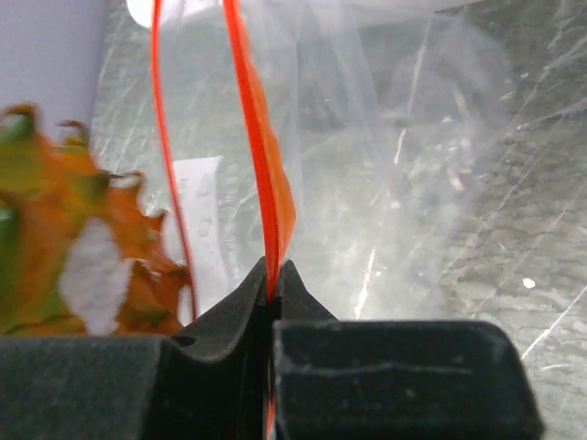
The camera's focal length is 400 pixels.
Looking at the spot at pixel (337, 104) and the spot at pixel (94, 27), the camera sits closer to the spot at pixel (337, 104).
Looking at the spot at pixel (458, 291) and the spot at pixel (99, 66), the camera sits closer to the spot at pixel (458, 291).
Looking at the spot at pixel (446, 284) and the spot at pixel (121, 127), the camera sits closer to the spot at pixel (446, 284).
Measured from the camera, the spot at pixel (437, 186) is 12.3 inches away.
